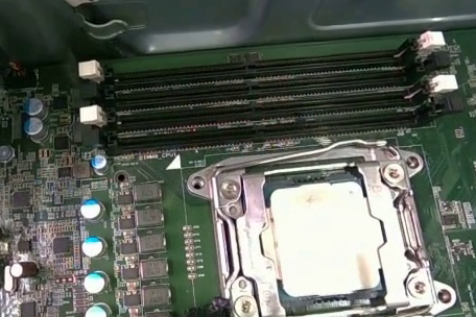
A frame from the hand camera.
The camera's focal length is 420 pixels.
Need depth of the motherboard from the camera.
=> about 16.9 cm
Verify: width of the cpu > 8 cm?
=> nope
